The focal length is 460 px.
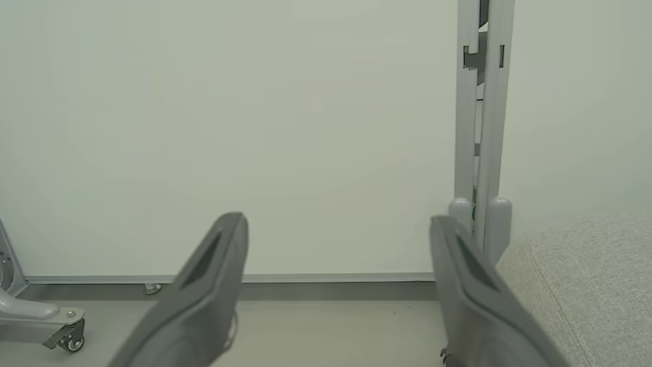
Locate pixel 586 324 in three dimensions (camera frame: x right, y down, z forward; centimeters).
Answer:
(20.8, 11.3, 36.6)

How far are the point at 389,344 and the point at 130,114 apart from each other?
625 millimetres

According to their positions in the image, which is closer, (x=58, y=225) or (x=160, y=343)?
(x=160, y=343)

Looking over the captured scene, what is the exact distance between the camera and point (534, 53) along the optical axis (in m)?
0.715

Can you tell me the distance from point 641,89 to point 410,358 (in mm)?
569

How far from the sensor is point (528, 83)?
0.733 m

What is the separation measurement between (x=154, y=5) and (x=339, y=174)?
420mm

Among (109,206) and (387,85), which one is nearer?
(387,85)

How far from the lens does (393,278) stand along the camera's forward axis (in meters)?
0.900

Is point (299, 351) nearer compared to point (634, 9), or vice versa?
point (634, 9)

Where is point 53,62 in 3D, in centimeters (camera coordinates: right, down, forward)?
(-48.5, -21.5, 80.5)

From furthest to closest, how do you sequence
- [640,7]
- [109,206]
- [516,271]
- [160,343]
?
1. [109,206]
2. [640,7]
3. [516,271]
4. [160,343]

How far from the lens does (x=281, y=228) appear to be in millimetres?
886

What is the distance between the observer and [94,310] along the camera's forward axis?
1.002 meters

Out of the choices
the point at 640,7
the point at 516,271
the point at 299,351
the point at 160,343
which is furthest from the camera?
the point at 299,351

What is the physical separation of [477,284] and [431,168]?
0.737 m

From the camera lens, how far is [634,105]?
0.723 meters

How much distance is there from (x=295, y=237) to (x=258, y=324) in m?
0.190

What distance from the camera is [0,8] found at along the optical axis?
2.550 feet

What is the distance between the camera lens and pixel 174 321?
79mm

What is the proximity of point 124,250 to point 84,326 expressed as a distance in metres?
0.187

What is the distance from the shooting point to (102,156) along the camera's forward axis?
0.868 m

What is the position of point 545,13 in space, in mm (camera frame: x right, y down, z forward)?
(330, -255, 692)
